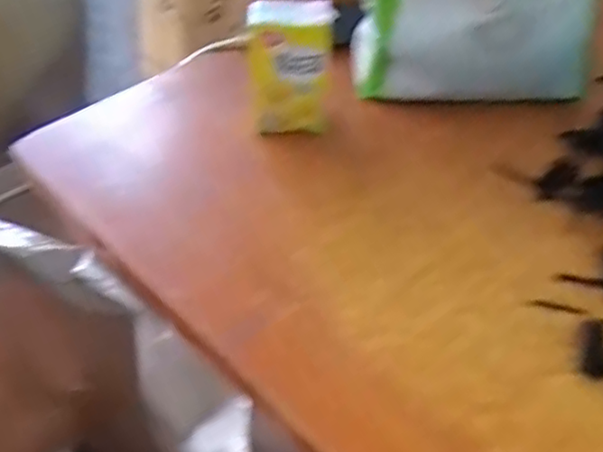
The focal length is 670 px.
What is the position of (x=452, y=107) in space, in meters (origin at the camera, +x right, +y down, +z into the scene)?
(0.141, -0.110, 0.633)

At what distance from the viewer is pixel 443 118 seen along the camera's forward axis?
626 mm

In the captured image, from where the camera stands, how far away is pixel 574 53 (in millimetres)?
589

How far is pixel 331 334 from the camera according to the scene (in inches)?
18.29

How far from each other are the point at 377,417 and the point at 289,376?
0.062m

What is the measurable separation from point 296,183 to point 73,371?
355mm

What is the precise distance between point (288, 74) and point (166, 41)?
0.384 metres

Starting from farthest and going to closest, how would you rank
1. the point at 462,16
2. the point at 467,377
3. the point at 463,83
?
the point at 463,83
the point at 462,16
the point at 467,377

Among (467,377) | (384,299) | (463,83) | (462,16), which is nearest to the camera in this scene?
(467,377)

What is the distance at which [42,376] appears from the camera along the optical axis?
719 mm

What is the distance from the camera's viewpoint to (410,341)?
460mm

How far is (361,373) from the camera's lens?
0.442 metres

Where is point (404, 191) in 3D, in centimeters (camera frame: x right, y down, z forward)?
(8.6, -2.8, 56.1)

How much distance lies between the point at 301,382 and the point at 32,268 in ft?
0.914

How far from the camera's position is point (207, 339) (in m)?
0.452

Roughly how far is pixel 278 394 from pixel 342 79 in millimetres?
356

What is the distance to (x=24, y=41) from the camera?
1236 mm

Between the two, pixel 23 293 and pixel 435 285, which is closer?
pixel 435 285

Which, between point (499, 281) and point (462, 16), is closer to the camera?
point (499, 281)

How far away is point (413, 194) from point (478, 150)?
0.077 m

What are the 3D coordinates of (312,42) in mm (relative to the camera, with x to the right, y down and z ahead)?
(9, -152, 559)

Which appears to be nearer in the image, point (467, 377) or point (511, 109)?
point (467, 377)

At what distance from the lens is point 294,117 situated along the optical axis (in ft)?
1.930
